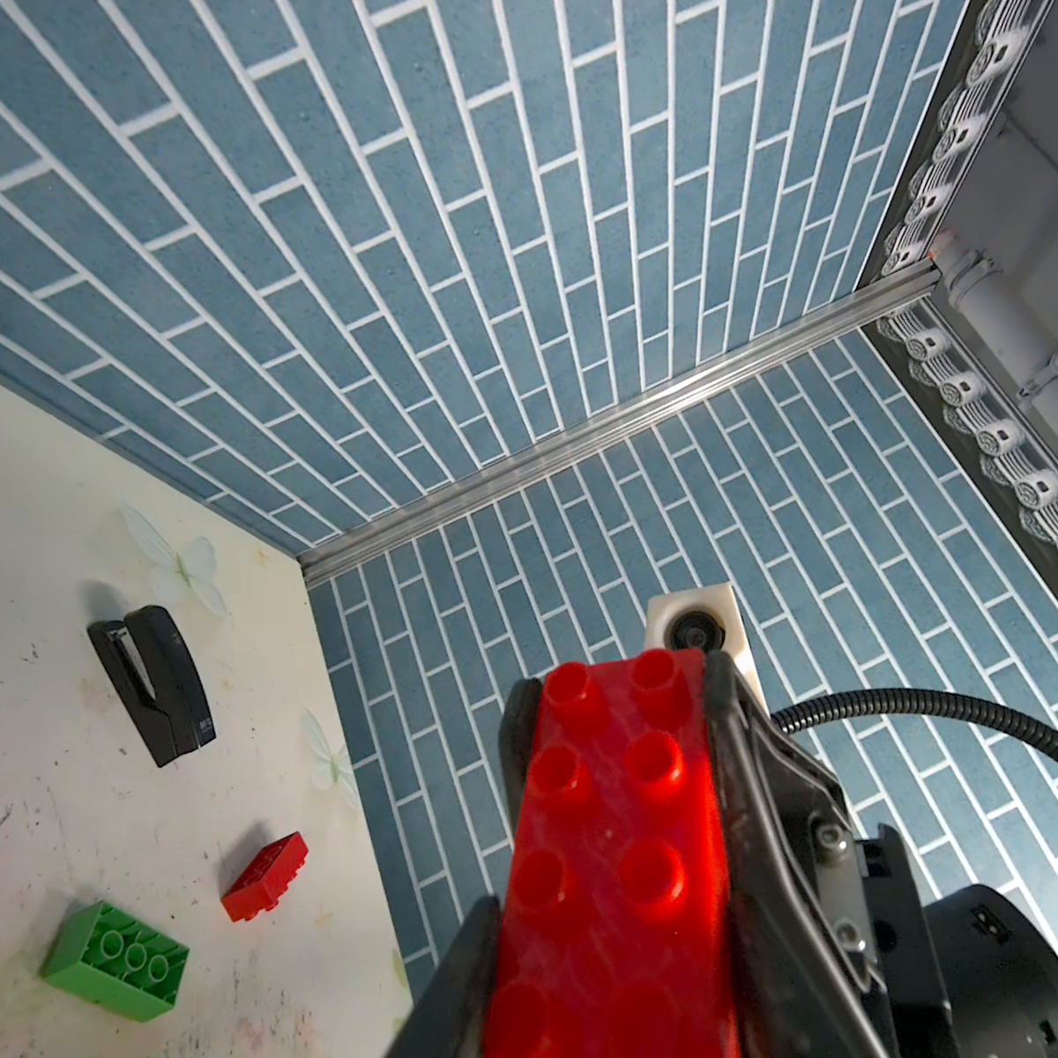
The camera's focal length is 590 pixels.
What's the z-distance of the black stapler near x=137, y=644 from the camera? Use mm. 403 mm.
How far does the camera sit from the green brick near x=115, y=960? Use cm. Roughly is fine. 32 cm.
